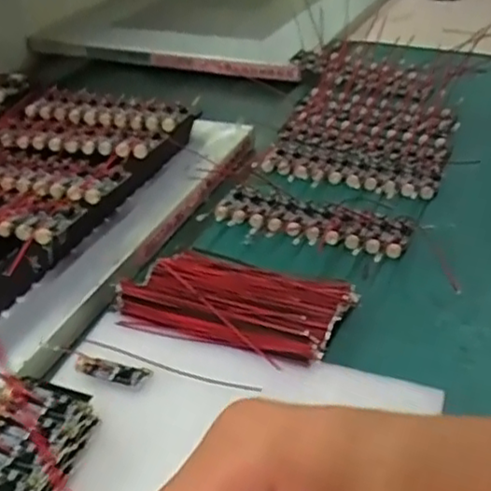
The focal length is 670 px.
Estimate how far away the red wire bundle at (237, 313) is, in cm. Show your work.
Opposite edges: (120, 282), (336, 327)
Physical size ≈ 14.6 cm
Apparent size = √((336 - 120)² + (327 - 282)²) = 221 px
Depth = focal length · physical size / apparent size = 670 · 14.6 / 221 = 44.3 cm
